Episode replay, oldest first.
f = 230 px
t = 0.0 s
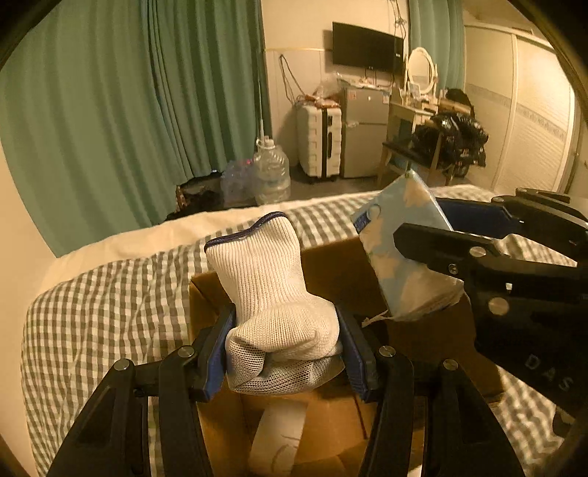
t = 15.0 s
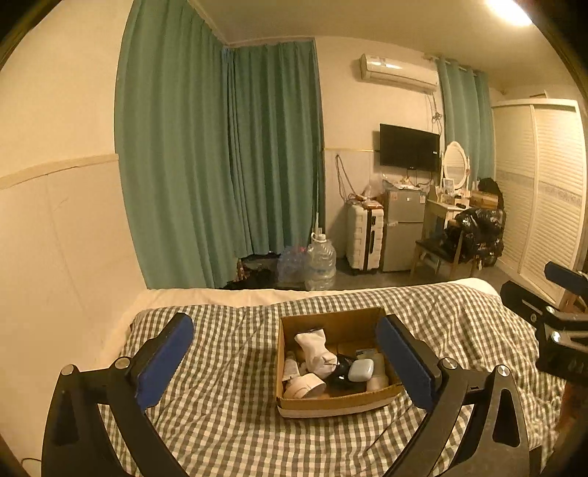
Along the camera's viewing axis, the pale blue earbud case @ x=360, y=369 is 32 cm out.
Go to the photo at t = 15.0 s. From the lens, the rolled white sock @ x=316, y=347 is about 35 cm away.
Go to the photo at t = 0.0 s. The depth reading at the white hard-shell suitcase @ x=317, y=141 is 138 cm.
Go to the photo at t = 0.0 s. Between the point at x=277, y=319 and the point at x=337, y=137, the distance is 156 cm.
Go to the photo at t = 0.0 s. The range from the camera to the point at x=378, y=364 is 7 cm.
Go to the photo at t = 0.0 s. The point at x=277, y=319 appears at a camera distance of 9 cm.
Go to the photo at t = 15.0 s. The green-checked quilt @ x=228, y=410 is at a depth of 29 cm.
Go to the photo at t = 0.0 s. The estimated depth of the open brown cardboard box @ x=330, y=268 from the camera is 18 cm.
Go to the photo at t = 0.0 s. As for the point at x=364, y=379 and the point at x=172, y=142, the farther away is the point at x=172, y=142.
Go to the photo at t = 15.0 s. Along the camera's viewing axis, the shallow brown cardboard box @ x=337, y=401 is 25 cm out.
